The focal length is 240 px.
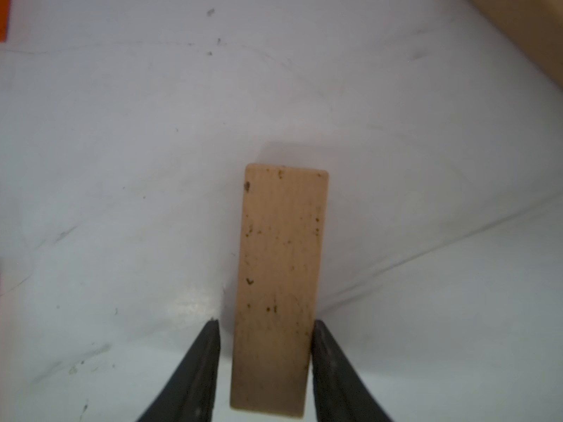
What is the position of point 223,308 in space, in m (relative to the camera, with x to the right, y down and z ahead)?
(-0.025, 0.039, 0.101)

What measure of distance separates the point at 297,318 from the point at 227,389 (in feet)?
0.171

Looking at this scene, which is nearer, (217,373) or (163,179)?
(217,373)

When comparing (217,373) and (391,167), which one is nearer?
(217,373)

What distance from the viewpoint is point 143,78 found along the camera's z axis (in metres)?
0.085

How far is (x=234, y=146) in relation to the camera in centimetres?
9.0

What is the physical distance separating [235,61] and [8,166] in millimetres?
102

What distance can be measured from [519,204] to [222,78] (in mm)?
120

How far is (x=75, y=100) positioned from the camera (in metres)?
0.085

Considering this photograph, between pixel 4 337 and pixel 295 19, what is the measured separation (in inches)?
6.93

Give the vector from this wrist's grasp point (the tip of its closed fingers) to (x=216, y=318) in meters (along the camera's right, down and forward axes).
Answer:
(-0.021, -0.004, 0.005)

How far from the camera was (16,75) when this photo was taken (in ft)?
0.273

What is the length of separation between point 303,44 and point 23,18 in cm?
10.9

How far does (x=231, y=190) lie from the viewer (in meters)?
0.093

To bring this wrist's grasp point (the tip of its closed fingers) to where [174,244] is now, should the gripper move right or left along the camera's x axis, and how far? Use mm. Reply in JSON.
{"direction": "left", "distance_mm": 38}

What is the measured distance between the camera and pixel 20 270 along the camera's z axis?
94 millimetres

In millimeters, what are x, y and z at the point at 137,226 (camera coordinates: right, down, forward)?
(-60, 6, 94)

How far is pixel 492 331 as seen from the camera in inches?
4.09

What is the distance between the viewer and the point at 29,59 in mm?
83

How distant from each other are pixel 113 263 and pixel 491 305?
6.11 inches

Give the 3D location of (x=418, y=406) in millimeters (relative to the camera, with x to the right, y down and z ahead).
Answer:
(58, 78, 109)

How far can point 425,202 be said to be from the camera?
95mm

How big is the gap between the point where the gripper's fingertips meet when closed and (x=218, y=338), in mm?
19

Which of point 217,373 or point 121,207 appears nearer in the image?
point 217,373

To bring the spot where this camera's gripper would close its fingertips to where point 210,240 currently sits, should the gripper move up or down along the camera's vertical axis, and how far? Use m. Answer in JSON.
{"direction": "up", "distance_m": 0.036}
